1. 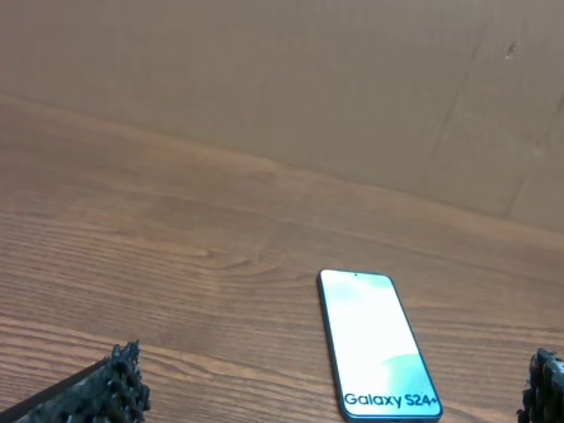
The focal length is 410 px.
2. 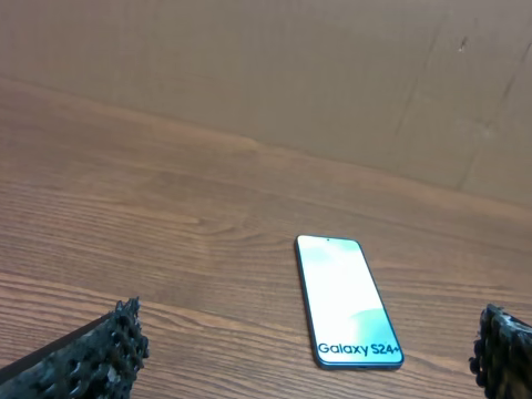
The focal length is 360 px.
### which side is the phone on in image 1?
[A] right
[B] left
A

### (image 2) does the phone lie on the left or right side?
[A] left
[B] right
B

